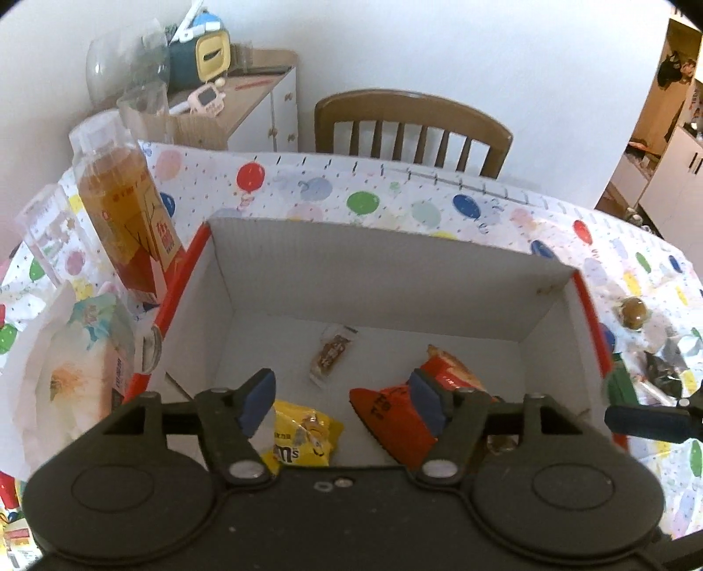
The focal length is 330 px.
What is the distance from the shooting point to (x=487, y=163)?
0.671 meters

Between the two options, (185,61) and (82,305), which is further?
(185,61)

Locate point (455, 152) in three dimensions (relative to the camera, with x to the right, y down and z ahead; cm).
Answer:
(26.9, -36.2, 72.0)

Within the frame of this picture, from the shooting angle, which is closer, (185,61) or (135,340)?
(135,340)

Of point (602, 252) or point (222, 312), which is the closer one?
point (222, 312)

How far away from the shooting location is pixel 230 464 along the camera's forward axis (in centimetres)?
6.1

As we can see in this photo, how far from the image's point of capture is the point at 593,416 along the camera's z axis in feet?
0.518

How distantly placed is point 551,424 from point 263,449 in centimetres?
20.1

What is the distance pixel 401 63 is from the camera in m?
0.804

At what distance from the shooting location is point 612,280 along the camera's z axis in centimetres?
35.2

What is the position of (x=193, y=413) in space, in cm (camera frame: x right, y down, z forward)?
(-4.5, 3.4, 8.6)

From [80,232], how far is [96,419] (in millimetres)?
173

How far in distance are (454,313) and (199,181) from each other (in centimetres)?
34.8

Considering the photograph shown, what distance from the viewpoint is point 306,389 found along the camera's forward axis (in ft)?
0.817

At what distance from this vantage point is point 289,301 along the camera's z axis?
0.266 metres

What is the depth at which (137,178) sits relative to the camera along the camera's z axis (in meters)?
0.201

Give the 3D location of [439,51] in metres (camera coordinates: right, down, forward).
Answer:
(0.281, -0.749, 0.751)

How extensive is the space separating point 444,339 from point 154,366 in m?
0.229

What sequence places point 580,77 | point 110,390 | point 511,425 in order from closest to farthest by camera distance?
point 511,425 < point 110,390 < point 580,77

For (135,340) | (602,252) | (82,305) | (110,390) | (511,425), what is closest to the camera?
(511,425)

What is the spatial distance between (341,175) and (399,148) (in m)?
0.387

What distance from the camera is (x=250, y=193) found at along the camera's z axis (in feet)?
1.287

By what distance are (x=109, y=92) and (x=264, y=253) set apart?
54.3 centimetres
